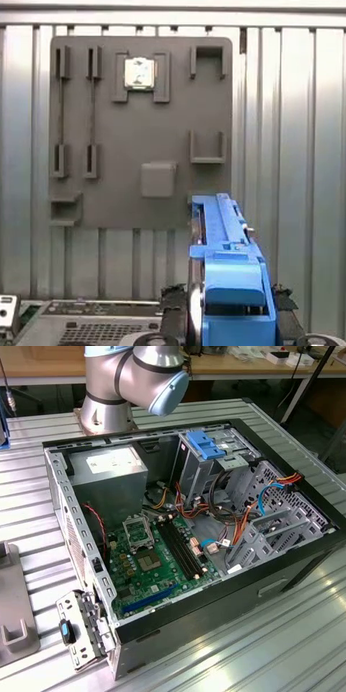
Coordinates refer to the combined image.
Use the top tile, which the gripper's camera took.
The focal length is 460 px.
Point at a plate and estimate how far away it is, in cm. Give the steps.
Pixel: (142, 132)
Edge pixels: (140, 36), (140, 228)
Span in pixels = 228 - 36 = 192 px
Real span ~ 21.9 cm
Depth = focal length * real span / span in pixels = 460 * 21.9 / 192 = 52.5 cm
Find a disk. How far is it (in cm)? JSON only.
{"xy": [228, 293], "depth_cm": 13.5}
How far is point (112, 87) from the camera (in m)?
0.52
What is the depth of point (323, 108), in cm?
52.9
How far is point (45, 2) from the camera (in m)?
0.53
